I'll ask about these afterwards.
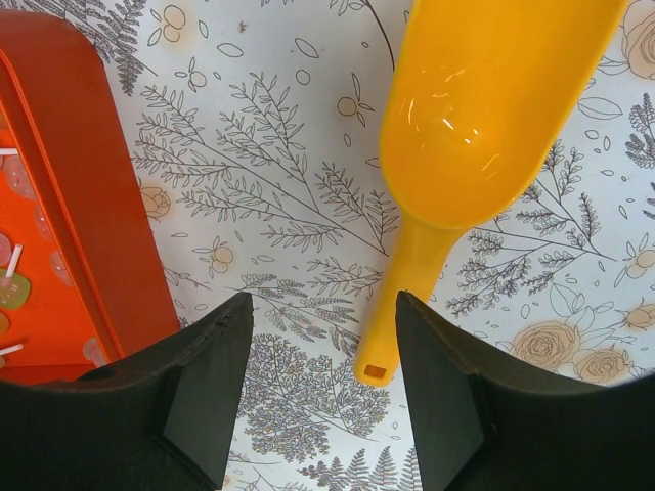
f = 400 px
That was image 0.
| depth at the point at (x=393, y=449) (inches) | 11.0 |
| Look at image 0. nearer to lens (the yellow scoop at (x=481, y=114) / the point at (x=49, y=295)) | yellow scoop at (x=481, y=114) |
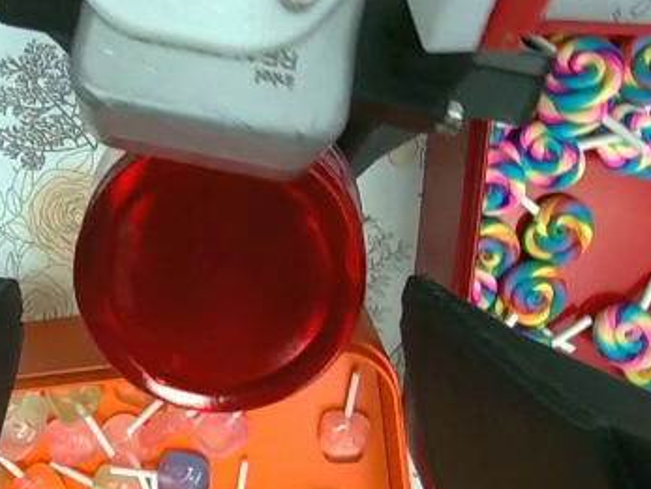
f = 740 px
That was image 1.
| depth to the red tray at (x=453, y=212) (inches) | 9.8 |
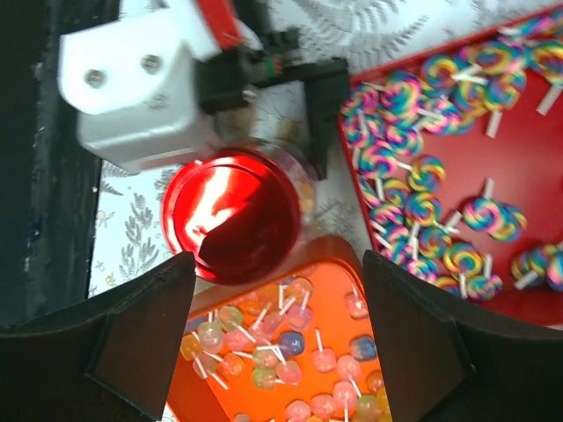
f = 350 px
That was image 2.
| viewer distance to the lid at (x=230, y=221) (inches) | 6.0 |
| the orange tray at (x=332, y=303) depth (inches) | 11.5 |
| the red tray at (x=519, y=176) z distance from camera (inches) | 9.7 |
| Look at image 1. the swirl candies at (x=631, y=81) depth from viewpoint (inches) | 10.7 |
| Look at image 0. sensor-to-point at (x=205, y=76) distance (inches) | 6.8 |
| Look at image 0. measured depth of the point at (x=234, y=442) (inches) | 11.0 |
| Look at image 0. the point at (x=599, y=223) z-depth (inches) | 7.8 |
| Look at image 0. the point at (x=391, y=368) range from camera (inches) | 8.4 |
